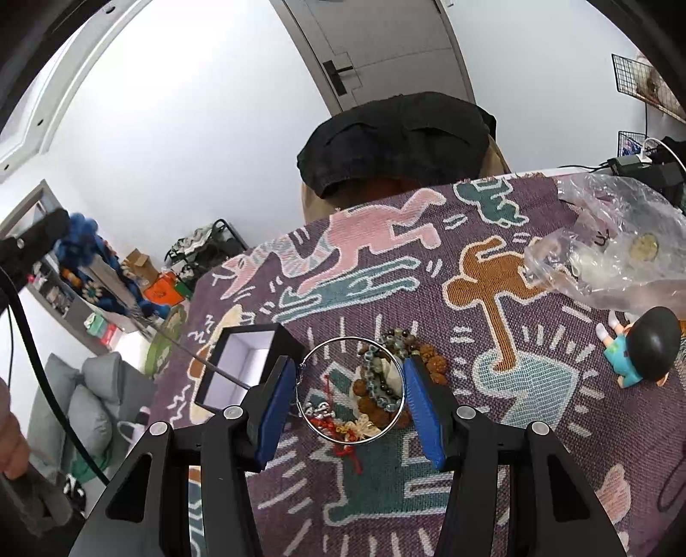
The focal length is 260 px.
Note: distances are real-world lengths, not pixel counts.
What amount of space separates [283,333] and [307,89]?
1.52m

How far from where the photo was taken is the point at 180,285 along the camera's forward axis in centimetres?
200.1

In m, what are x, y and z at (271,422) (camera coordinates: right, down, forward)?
(-0.026, 0.043, 0.080)

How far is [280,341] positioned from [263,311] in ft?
0.47

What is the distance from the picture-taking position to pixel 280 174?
5.188 ft

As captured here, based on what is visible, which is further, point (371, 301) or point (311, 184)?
point (311, 184)

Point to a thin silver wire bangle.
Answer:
(352,390)

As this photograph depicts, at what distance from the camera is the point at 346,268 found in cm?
40.5

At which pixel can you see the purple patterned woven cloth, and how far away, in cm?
(523,325), 23.5 cm

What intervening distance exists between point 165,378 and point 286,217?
1.62m

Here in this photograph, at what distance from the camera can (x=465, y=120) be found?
0.45 m

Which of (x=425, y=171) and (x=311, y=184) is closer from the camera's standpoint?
(x=425, y=171)

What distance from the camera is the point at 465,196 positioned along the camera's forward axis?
379 millimetres

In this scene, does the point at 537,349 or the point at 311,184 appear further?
the point at 311,184

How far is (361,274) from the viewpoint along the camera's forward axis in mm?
384

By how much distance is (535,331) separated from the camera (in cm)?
22.4

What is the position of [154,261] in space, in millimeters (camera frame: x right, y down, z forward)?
(-1856, -325, 2035)

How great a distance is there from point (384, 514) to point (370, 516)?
0.043 ft

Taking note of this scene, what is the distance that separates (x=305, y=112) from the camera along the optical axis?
4.208 feet
